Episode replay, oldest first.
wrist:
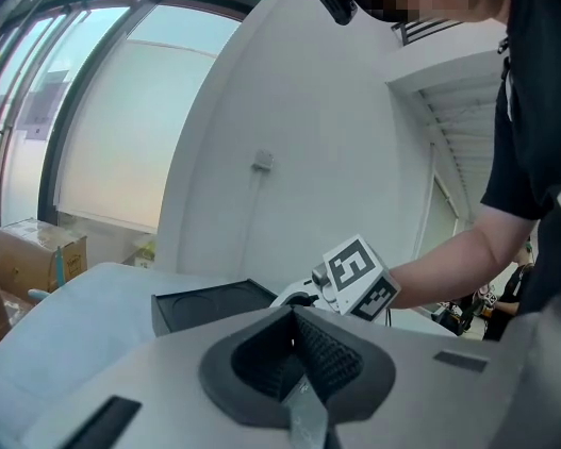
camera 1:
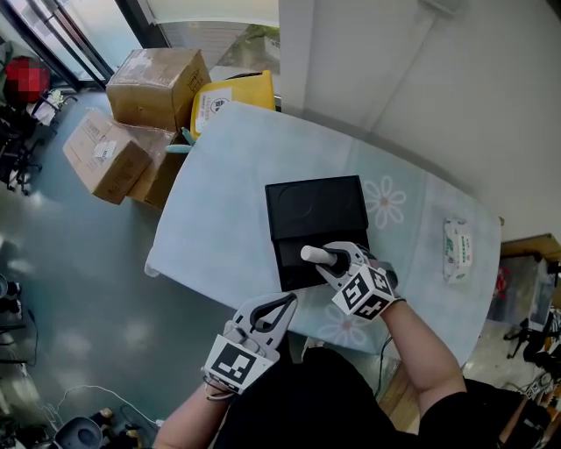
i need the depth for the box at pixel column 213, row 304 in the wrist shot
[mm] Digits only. 295
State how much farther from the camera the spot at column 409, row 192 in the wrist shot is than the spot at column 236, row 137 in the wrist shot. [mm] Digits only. 621
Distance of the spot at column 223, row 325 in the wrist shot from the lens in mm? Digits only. 76
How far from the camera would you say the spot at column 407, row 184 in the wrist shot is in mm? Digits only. 1248
